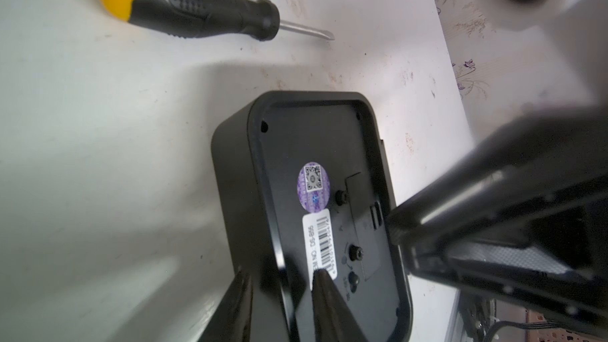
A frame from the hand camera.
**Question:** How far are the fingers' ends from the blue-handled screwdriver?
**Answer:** I don't see any blue-handled screwdriver in this image.

**Question:** is the screwdriver at pixel x=189, y=4 more right than the gripper fingers
**Answer:** No.

**Question:** Lateral offset, tool tip to the white barcode label at pixel x=320, y=243?
**Answer:** Around 0.7 in right.

